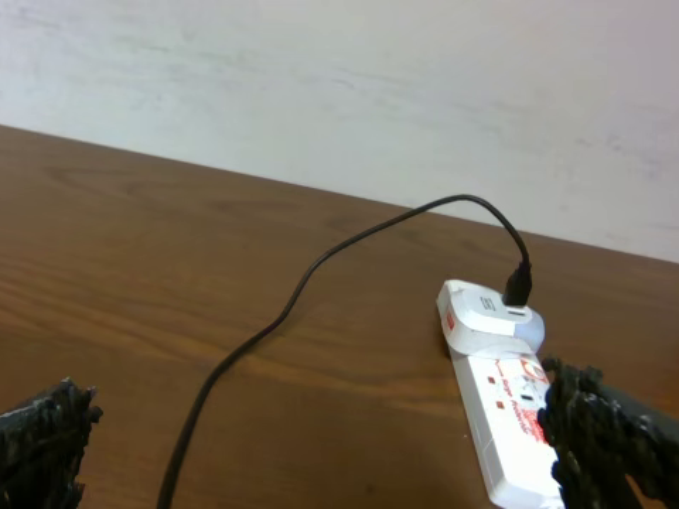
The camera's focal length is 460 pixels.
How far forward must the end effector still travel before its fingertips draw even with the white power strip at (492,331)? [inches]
About 8.0 inches along the axis.
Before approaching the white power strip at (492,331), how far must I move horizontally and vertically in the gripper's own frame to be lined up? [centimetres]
It's 13.3 centimetres to the right and 11.6 centimetres down.
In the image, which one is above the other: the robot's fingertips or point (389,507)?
The robot's fingertips appear above point (389,507) in the image.
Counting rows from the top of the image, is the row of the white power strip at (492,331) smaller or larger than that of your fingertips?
The row number is smaller for the white power strip at (492,331).
